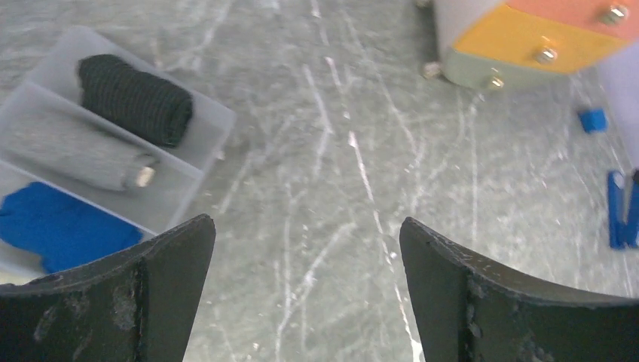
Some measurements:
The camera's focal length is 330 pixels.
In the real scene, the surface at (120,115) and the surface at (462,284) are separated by 335 mm, point to point.
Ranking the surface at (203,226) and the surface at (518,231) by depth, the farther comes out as the surface at (518,231).
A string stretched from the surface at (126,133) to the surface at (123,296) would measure 276 mm.
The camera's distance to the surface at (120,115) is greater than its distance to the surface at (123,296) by 231 mm.
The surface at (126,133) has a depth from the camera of 309 mm.
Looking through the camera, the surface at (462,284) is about 84 mm away.
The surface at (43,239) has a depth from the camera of 268 mm.
